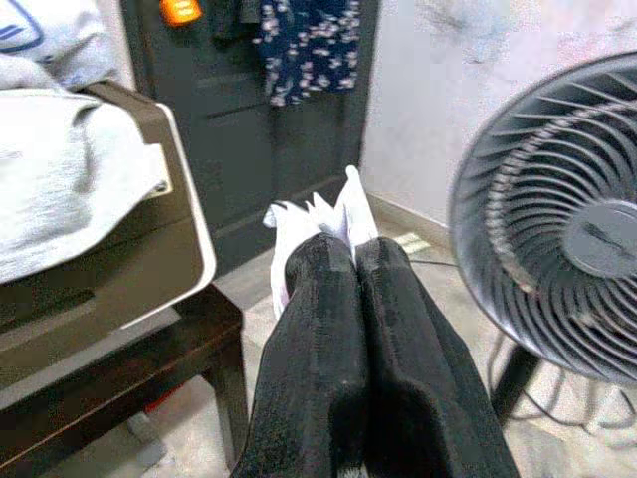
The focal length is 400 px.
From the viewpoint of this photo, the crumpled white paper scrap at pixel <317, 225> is 10.6cm away.
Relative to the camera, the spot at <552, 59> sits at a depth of 102.6cm.
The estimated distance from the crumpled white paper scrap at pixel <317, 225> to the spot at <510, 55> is 120.5cm.
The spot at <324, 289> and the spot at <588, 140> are 32.2cm apart.
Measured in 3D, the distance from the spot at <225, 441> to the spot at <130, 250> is 50.2cm.
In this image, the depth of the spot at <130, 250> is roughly 38.8cm.
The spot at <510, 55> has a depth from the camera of 108.3cm.
